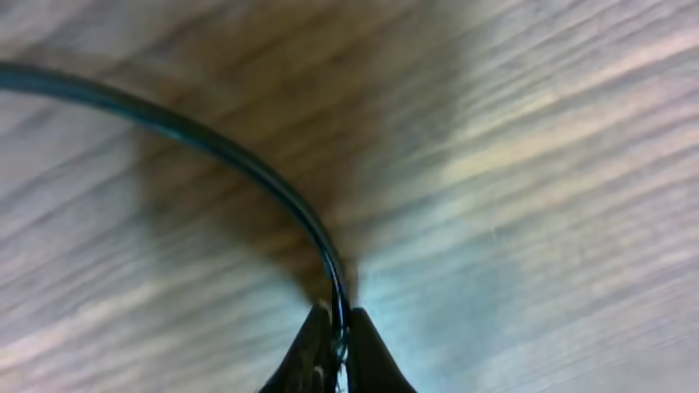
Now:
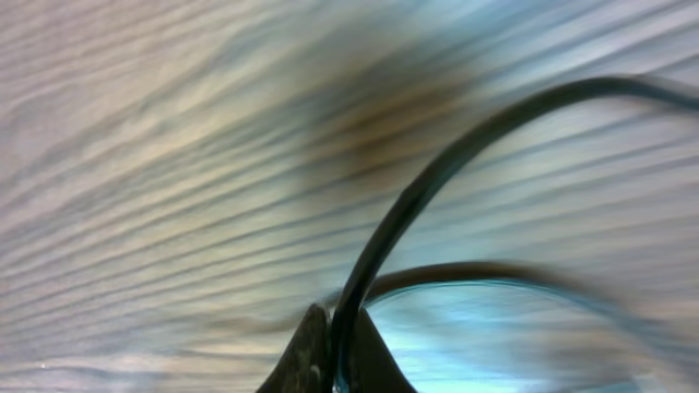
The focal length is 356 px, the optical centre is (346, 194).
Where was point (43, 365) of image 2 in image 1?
out of view
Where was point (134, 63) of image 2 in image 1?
out of view
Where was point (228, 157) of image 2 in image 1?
out of view
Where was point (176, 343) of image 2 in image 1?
out of view
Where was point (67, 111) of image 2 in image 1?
out of view
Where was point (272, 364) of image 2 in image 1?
out of view
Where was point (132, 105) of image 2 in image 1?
out of view
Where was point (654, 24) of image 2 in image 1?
out of view
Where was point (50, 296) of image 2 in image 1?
out of view
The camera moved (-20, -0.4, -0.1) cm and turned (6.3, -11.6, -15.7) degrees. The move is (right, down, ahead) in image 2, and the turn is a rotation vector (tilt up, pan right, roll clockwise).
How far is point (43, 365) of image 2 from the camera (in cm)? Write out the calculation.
Match in image 1: out of view, so can't triangulate
Estimated depth ~ 18.1 cm
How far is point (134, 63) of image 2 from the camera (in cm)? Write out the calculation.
Match in image 1: out of view, so can't triangulate
Estimated depth ~ 12.2 cm
